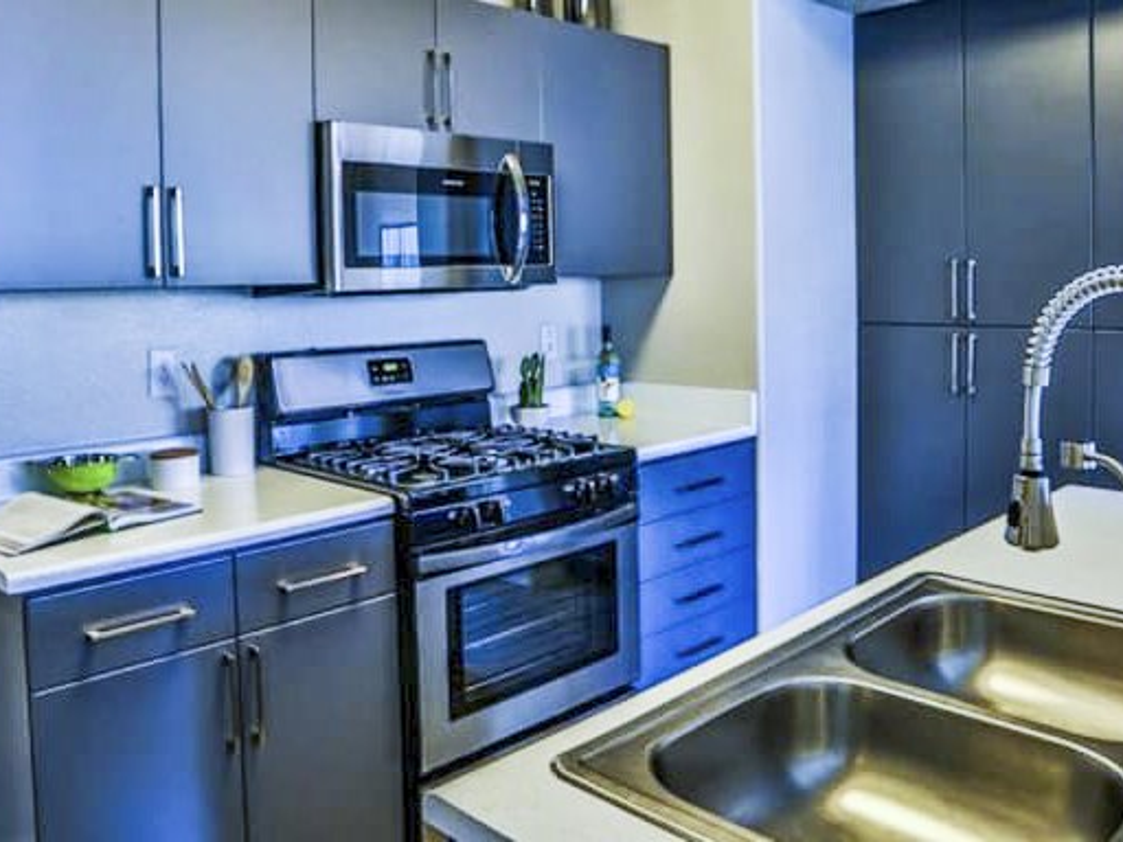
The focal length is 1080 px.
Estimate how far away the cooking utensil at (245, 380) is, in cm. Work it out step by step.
Opposite edges: (244, 355), (243, 406)
Actual size: about 12.9 cm
Size in the image = sqrt((244 - 243)^2 + (406 - 355)^2) = 51 px
Depth = focal length * actual size / size in the image = 1080 * 12.9 / 51 = 273.2 cm
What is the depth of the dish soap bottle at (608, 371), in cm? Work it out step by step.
Opposite edges: (609, 325), (608, 418)
Actual size: about 30.5 cm
Size in the image = sqrt((609 - 608)^2 + (418 - 325)^2) = 93 px
Depth = focal length * actual size / size in the image = 1080 * 30.5 / 93 = 354.2 cm
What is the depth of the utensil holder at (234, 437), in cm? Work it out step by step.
Opposite edges: (231, 406), (231, 477)
Actual size: about 17.1 cm
Size in the image = 477 - 406 = 71 px
Depth = focal length * actual size / size in the image = 1080 * 17.1 / 71 = 260.1 cm
